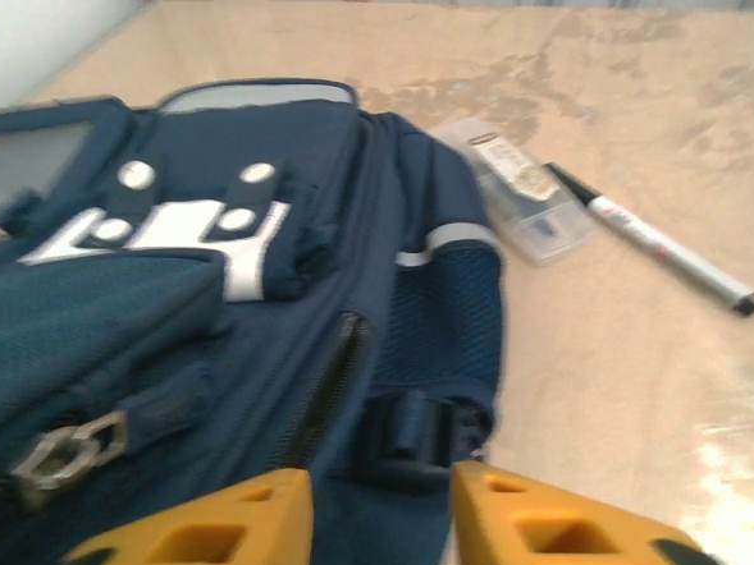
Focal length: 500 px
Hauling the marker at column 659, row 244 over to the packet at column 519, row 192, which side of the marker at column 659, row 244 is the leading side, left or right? Left
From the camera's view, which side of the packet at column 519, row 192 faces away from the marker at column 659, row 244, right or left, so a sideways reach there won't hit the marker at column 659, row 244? Left
